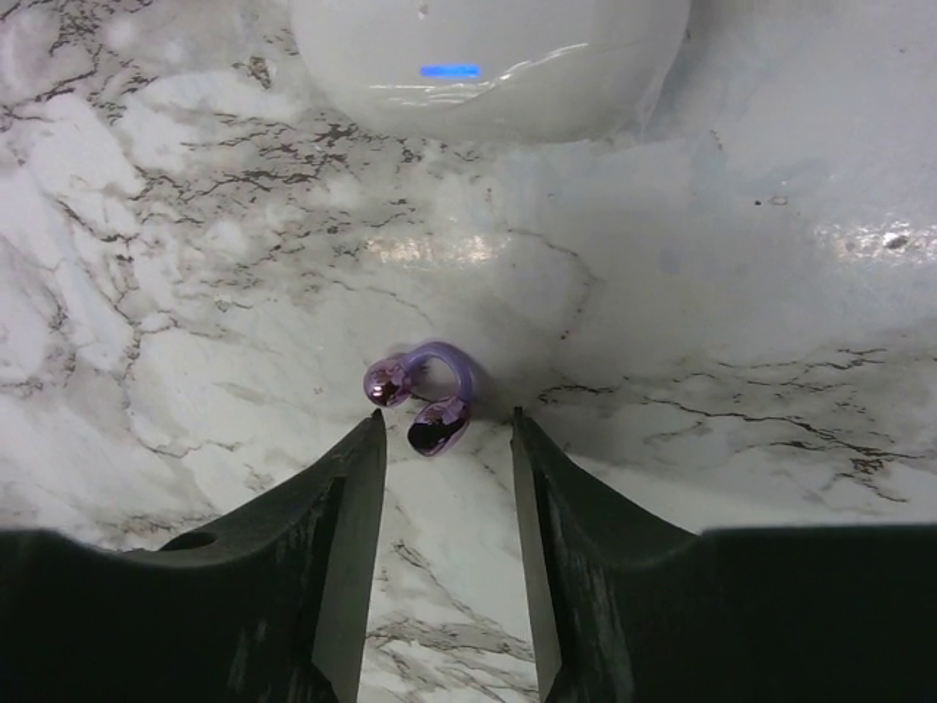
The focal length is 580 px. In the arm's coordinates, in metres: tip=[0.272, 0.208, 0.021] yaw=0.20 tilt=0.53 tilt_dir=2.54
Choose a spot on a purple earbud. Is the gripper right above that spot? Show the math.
Purple earbud: pixel (441, 423)
Where the gripper would land: (449, 430)
Error right in the image ≈ -0.002 m
Error up in the image ≈ 0.002 m
Image right, in the arm's axes = (cos(yaw), sin(yaw)) = (cos(0.20), sin(0.20)) = (0.980, 0.199)
Image up, in the arm's axes = (-sin(yaw), cos(yaw)) = (-0.199, 0.980)
Move = error right × image right + error up × image up = -0.002 × (0.980, 0.199) + 0.002 × (-0.199, 0.980) = (-0.002, 0.002) m
Goal = tip + move = (0.272, 0.208) + (-0.002, 0.002) = (0.270, 0.210) m
Length of the move = √((-0.002)² + 0.002²) = 0.003 m
Lined up (within 0.02 m)? 0.003 < 0.02, so yes
